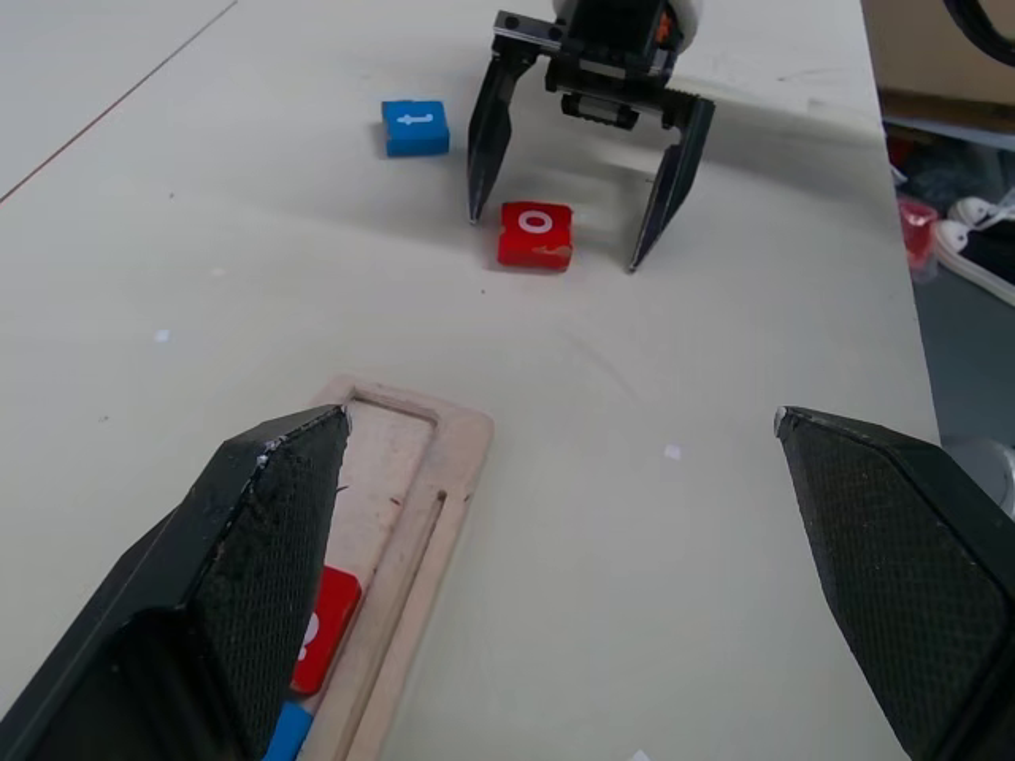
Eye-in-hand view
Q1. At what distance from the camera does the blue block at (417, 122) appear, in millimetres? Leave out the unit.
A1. 288

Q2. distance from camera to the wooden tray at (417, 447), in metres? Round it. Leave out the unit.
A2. 0.20

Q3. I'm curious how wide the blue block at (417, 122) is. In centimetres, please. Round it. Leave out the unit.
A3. 3

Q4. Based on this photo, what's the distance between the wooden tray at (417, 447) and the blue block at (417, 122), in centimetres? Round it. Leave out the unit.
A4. 17

